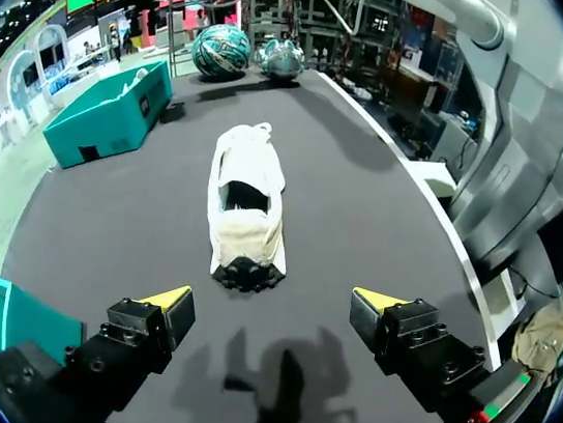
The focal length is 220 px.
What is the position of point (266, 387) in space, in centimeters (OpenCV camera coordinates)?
(-1.7, 18.9, 18.0)

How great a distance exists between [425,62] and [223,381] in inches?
181.92

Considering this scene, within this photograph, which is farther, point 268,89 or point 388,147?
point 268,89

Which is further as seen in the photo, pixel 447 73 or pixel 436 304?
pixel 447 73

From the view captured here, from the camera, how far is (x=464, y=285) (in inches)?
10.24

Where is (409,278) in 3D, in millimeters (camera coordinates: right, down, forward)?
(187, 98, 272)

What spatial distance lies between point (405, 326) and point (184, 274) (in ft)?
0.87

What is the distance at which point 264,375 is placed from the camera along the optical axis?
0.19 metres

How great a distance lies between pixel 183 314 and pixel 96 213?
37.3 cm

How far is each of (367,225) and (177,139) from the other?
1.438 ft

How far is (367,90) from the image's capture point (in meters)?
2.67

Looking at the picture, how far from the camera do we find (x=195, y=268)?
266mm

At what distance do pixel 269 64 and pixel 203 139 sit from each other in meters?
0.42

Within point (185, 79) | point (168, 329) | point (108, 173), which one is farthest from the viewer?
point (185, 79)

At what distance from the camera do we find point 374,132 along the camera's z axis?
53.2 centimetres

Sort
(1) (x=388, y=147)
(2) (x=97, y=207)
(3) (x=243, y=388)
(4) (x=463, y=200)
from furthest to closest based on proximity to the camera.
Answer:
(4) (x=463, y=200)
(1) (x=388, y=147)
(2) (x=97, y=207)
(3) (x=243, y=388)

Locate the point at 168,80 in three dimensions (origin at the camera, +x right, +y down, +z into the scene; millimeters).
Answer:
(-387, -447, 577)

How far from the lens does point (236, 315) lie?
23.3 cm

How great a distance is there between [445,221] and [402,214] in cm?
11.6

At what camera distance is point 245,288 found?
25.0 cm

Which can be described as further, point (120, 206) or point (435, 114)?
point (435, 114)

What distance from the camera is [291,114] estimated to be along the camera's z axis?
544 millimetres

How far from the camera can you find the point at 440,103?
6.889ft
